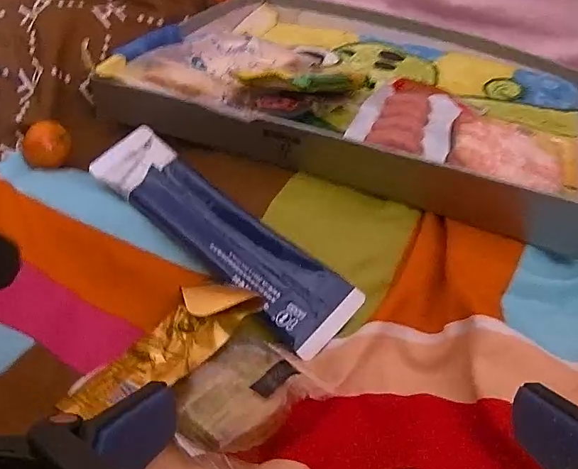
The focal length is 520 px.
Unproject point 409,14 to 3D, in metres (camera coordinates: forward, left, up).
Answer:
(0.485, -0.116, 0.222)

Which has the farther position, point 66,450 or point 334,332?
point 334,332

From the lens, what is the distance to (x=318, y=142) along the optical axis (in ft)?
0.958

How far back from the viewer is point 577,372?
19.9 centimetres

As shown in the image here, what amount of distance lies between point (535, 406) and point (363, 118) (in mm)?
246

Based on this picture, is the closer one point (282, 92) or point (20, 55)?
point (282, 92)

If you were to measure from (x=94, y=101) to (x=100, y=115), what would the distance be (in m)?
0.029

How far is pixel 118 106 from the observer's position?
35.9cm

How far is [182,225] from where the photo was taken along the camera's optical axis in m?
0.276

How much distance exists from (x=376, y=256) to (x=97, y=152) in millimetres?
214

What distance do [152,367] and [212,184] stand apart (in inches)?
4.65

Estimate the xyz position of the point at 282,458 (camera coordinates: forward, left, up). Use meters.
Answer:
(0.192, 0.004, -0.086)

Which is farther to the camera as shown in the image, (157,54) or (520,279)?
(157,54)

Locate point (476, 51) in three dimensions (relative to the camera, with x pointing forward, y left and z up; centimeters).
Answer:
(45.5, -17.3, 17.6)

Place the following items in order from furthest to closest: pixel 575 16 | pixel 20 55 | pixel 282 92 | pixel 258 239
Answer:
pixel 575 16
pixel 20 55
pixel 282 92
pixel 258 239

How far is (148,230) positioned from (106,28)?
8.78 inches

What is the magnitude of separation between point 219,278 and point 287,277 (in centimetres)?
3.6

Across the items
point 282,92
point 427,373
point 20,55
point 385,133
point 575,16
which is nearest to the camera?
point 427,373

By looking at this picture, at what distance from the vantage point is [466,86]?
16.79 inches

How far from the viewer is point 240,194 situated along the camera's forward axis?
0.303m

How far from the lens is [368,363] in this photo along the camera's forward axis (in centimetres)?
23.5

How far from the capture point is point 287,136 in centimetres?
29.9

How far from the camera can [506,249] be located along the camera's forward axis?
0.262 metres
